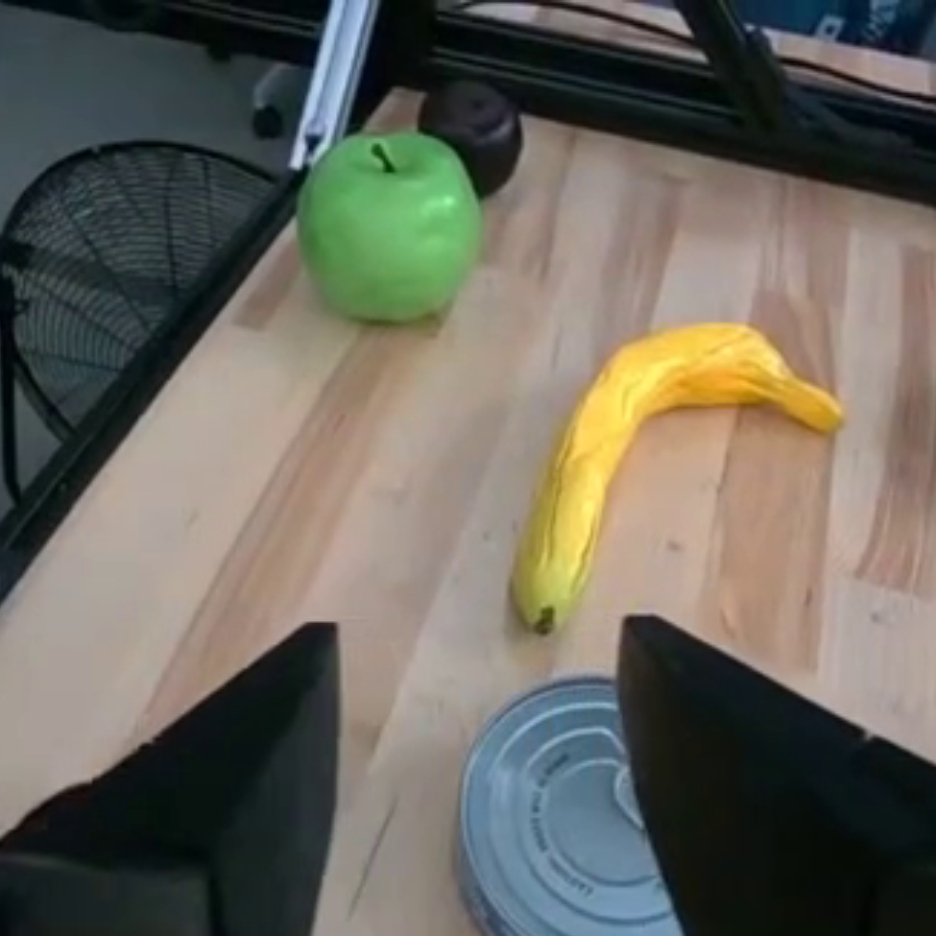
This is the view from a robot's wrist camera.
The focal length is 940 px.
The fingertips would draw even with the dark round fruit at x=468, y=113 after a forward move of 40.5 centimeters.
